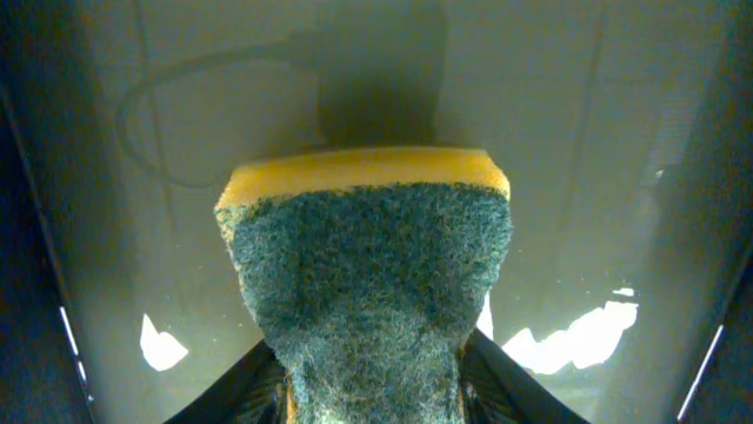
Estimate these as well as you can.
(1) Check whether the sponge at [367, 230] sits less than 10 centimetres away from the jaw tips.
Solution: yes
